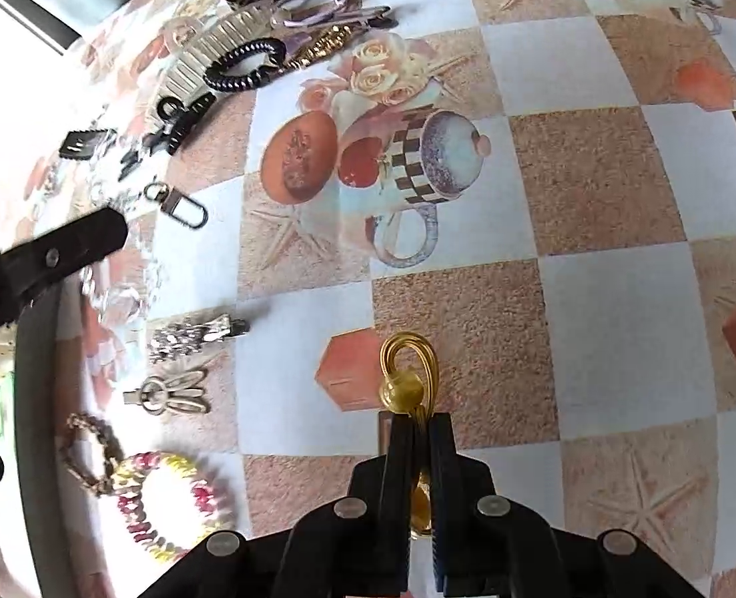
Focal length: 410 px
Need the closer of point column 442, row 544 and point column 493, row 67 to the camera.
Point column 442, row 544.
What's the distance to point column 123, row 411 from the camera position? A rough figure will do.
Approximately 0.19 m.
what depth is point column 243, row 23 at
A rough figure will do.
Approximately 0.22 m.
